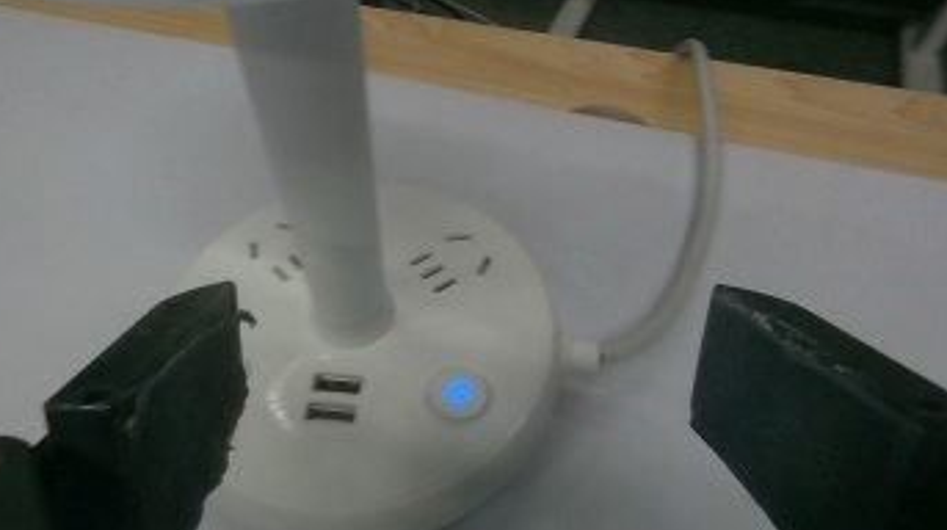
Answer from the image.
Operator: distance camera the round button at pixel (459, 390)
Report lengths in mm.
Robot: 156
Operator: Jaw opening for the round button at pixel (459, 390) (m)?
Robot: 0.016
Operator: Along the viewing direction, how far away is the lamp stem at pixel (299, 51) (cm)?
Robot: 10.1
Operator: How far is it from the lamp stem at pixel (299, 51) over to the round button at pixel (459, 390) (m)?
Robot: 0.092
